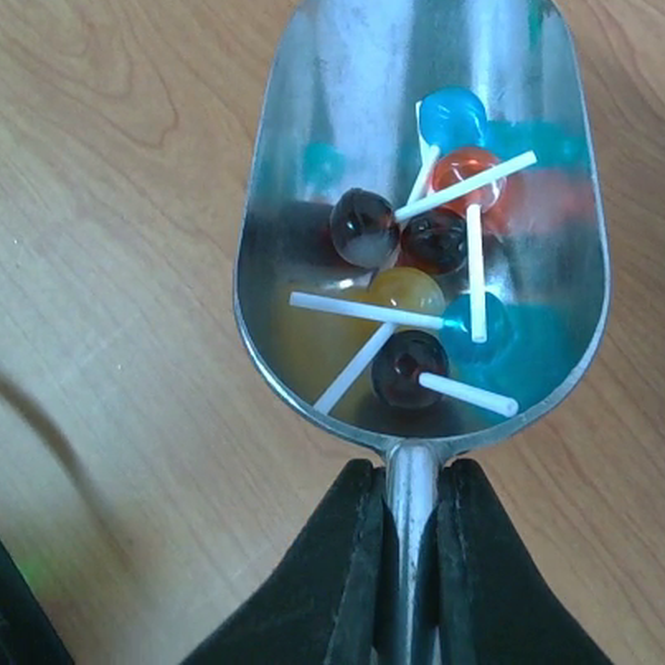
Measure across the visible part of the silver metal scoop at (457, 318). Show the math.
Actual size ≈ 5.4 cm
Edge pixels: (239, 324), (606, 314)
Size in the image = sqrt((606 - 239)^2 + (324 - 314)^2) = 367 px
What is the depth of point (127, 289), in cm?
25.1
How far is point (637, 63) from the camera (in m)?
0.26
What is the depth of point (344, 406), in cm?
10.0
